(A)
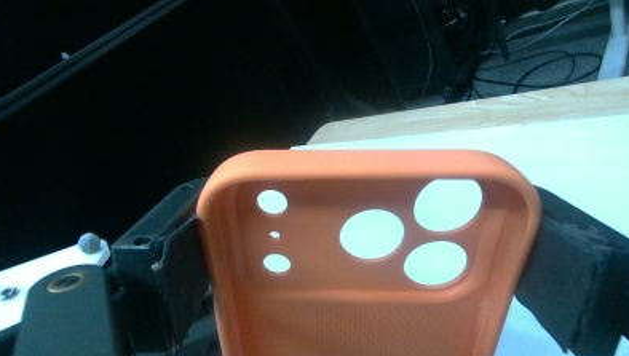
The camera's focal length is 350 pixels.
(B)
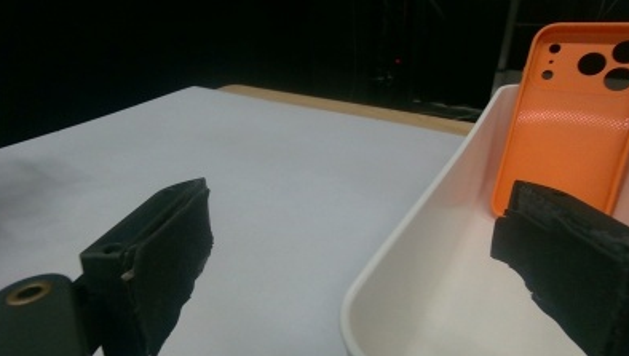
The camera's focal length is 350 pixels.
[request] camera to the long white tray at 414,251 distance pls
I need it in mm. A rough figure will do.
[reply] The depth is 156 mm.
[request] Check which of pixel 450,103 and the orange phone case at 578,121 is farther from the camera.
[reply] I think pixel 450,103.
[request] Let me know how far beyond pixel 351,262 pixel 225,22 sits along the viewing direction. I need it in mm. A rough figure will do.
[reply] 1242 mm more distance.
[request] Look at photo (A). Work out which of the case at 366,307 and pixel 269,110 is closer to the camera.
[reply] The nearer one is the case at 366,307.
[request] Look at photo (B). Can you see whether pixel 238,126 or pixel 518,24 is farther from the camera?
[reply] Pixel 518,24 is the more distant one.
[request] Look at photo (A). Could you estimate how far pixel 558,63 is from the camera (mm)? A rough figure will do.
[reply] It's about 1468 mm away.
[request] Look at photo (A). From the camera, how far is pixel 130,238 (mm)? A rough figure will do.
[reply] I'd estimate 68 mm.
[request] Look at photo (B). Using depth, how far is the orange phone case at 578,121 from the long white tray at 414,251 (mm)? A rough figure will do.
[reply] I'd say 194 mm.
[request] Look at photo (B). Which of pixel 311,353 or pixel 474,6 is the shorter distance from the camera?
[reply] That's pixel 311,353.
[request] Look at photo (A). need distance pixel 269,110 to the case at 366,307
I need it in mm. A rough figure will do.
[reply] approx 1401 mm
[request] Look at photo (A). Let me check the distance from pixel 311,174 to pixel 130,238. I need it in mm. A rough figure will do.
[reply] Approximately 38 mm.
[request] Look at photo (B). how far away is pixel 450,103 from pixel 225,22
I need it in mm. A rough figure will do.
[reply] Roughly 1392 mm.
